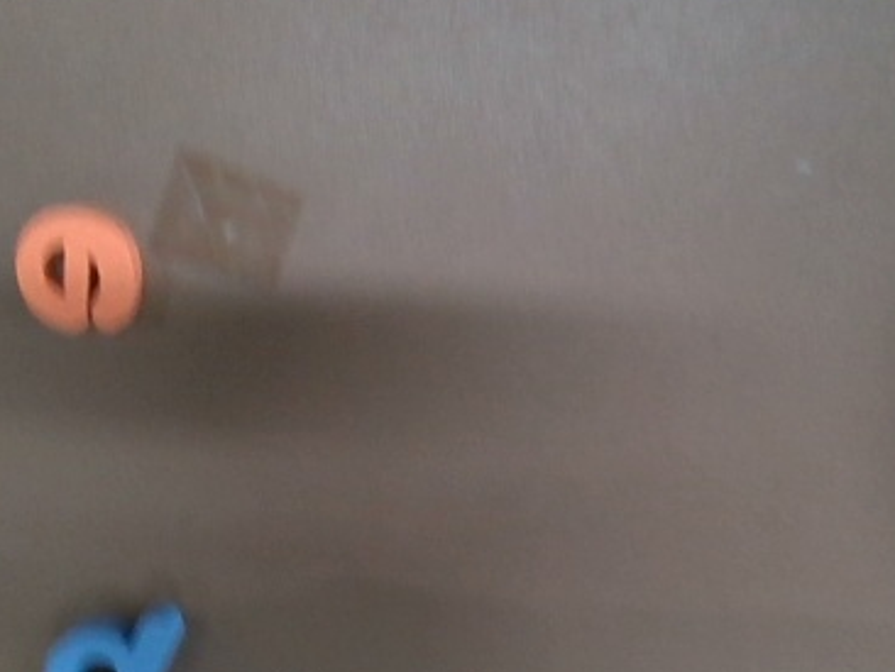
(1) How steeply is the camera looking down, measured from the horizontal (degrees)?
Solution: 81
